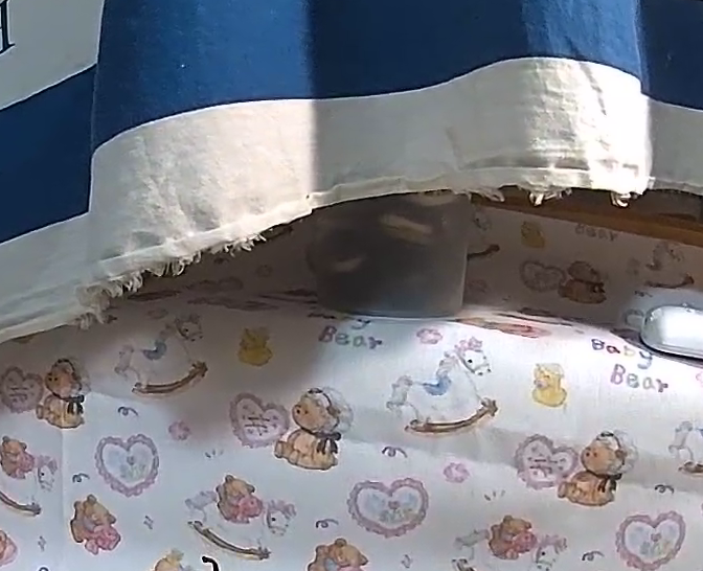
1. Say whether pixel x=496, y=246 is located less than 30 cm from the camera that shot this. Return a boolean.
false
